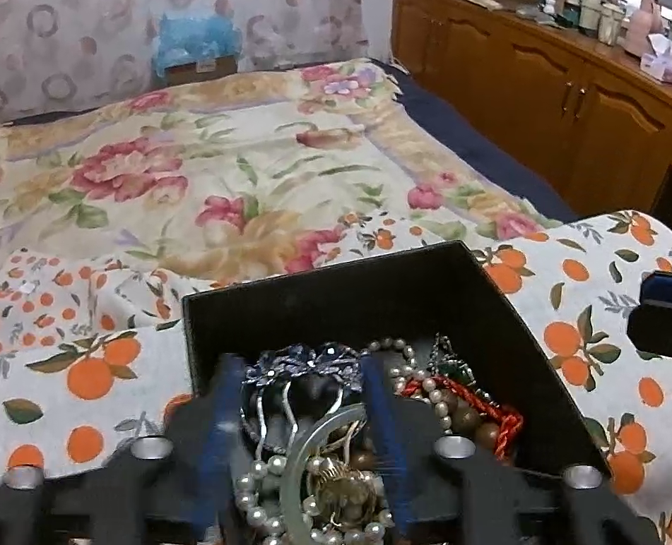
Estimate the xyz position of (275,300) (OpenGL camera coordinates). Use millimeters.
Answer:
(-25, -12, -180)

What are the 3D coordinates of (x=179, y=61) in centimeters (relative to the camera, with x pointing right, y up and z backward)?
(-63.6, 87.2, -156.3)

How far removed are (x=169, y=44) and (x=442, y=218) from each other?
148.5 cm

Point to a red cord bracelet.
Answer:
(499, 416)

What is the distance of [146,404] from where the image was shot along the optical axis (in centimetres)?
18.9

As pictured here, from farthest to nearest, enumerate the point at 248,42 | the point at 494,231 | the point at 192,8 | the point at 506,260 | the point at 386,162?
1. the point at 248,42
2. the point at 192,8
3. the point at 386,162
4. the point at 494,231
5. the point at 506,260

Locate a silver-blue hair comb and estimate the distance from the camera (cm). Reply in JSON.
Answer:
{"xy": [290, 364], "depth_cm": 18.5}

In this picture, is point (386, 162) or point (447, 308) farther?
point (386, 162)

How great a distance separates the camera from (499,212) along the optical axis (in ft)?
2.592

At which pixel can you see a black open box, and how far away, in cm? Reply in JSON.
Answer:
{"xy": [340, 296], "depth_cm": 19.1}

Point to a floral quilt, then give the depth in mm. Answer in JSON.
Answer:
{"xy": [199, 171], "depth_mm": 851}

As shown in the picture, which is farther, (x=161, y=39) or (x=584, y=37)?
(x=161, y=39)

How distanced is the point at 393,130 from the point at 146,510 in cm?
106.0

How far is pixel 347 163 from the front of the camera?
89.2 centimetres

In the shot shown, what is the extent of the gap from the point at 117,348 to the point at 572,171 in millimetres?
1461

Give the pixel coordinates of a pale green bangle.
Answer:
[295,504]

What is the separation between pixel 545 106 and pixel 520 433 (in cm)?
145.4

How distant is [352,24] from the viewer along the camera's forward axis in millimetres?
1834

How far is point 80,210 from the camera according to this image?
741mm

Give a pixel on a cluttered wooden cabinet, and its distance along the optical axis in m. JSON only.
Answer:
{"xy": [551, 94], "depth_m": 1.258}

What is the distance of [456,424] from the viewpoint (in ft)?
0.601

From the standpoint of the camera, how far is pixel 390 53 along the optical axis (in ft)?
6.734

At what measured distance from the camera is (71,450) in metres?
0.165
